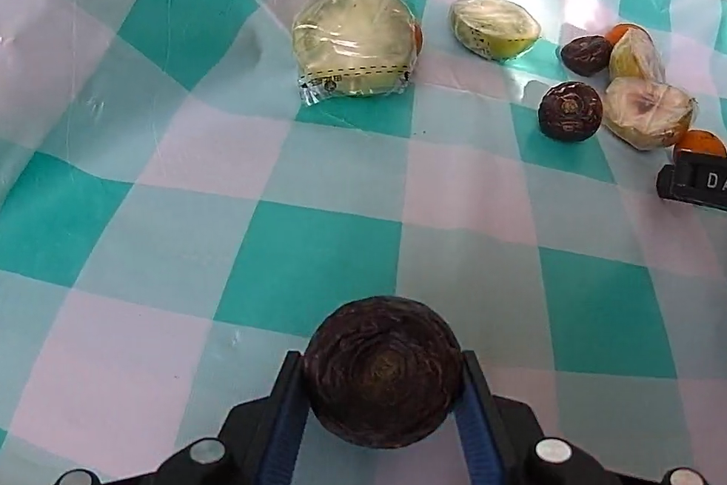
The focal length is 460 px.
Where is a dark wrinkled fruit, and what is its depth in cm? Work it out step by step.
Location: (383, 363)
Endpoints: (303, 372), (462, 372)
Span in pixels = 462 - 303 = 159 px
Physical span ≈ 3.8 cm
Depth = focal length · physical span / span in pixels = 460 · 3.8 / 159 = 11.0 cm
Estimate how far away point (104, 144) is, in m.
0.17
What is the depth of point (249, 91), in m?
0.22
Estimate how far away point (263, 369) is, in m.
0.13
